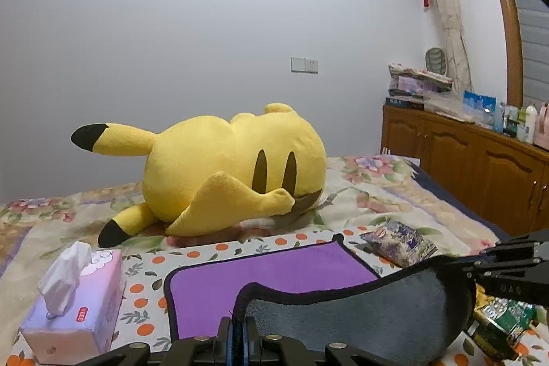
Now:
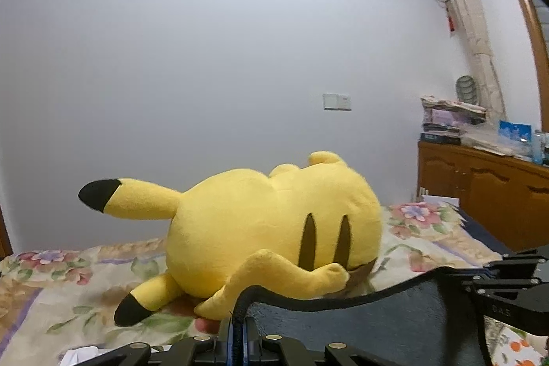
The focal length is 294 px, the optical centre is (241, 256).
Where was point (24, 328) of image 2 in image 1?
[19, 257]
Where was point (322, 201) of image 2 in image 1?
[272, 141]
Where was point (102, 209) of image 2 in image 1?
[91, 148]
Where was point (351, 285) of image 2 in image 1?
[297, 212]
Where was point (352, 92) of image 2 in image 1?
[320, 56]
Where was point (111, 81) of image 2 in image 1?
[89, 45]
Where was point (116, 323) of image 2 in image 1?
[100, 245]
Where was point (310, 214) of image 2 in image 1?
[262, 150]
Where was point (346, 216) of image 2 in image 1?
[292, 152]
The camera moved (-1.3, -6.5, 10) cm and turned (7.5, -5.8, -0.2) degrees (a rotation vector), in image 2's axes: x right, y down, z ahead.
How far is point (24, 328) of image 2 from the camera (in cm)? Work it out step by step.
Match in image 1: (19, 257)
Lens distortion: too large to triangulate
Estimated depth: about 41.0 cm
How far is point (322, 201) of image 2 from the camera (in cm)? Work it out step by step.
Match in image 1: (272, 141)
Lens distortion: too large to triangulate
Estimated depth: about 45.5 cm
